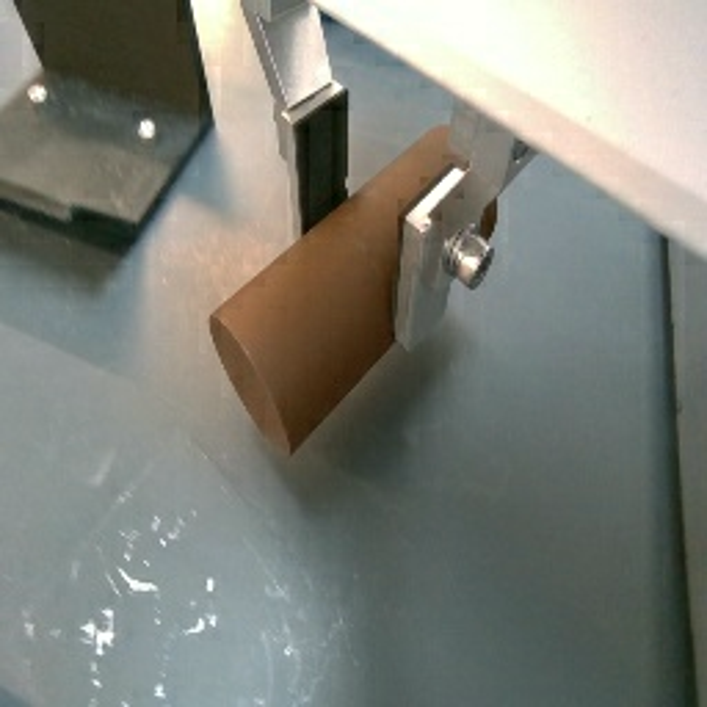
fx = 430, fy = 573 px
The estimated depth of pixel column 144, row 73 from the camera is 245 millimeters.
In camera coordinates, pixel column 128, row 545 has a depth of 153 millimeters.
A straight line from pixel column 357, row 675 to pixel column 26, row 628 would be 110 millimeters long.
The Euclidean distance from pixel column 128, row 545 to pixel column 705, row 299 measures 241 millimeters.
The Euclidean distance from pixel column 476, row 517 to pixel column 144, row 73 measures 249 millimeters.
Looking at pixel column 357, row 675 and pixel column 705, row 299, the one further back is pixel column 705, row 299.
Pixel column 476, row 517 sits 157 millimeters from the camera.
